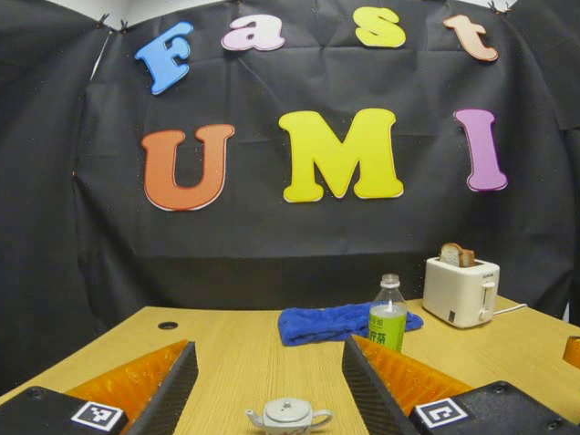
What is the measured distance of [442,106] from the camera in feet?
2.512

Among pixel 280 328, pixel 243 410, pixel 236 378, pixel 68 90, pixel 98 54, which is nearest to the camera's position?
pixel 243 410

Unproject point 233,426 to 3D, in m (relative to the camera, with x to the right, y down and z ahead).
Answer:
(-0.069, 0.324, 0.297)

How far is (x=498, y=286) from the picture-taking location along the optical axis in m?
0.727

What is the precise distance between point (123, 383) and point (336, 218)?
0.743m

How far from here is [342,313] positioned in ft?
2.199

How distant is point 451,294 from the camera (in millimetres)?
579

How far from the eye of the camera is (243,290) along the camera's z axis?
0.806m

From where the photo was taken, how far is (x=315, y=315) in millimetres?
661

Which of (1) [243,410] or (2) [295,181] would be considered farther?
(2) [295,181]

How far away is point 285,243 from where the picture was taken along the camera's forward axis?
2.635ft

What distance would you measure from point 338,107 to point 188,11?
0.823 m

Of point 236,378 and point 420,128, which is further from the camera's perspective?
point 420,128

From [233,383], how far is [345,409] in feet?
0.645

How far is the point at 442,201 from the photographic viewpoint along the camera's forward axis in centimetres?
76.3

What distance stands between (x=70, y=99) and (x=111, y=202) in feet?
1.622

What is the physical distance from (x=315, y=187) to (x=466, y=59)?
2.542 feet

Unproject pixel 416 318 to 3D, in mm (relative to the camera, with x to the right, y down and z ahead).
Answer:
(300, 264, 600)

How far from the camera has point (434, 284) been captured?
665mm

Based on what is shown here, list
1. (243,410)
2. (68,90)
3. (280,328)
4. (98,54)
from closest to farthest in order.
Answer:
(243,410)
(280,328)
(68,90)
(98,54)

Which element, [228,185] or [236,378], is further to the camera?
[228,185]

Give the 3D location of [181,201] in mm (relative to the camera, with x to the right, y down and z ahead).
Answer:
(-322, -54, 827)

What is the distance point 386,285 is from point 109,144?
95.2 centimetres
